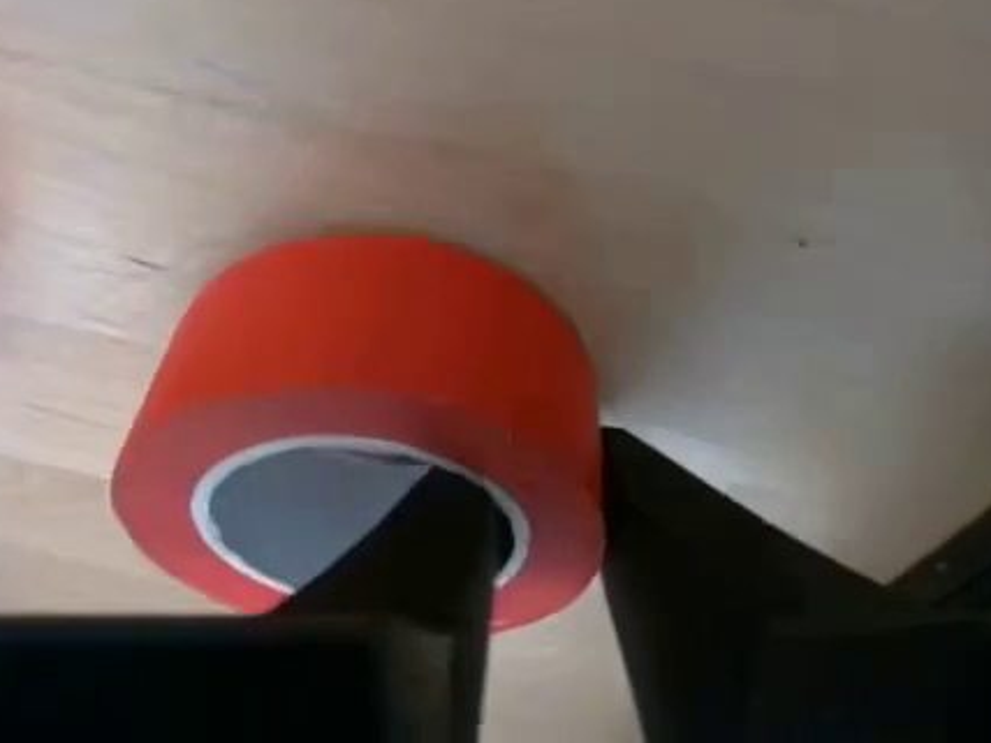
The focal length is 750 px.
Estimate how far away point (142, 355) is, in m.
0.125
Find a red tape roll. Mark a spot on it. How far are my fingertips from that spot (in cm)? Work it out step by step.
Where the fingertips would meet: at (541, 460), depth ≈ 10.9 cm
Red tape roll: at (376, 346), depth ≈ 7.9 cm
Ahead = object depth - fingertip depth = 7.9 - 10.9 = -3.0 cm
Right of the fingertips ≈ -2.0 cm
Down from the fingertips ≈ -1.7 cm
Distance = sqrt(ahead^2 + right^2 + down^2) = sqrt((-3.0)^2 + (-2.0)^2 + (-1.7)^2) = 4.0 cm
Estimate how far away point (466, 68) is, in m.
0.076
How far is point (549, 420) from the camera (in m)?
0.083
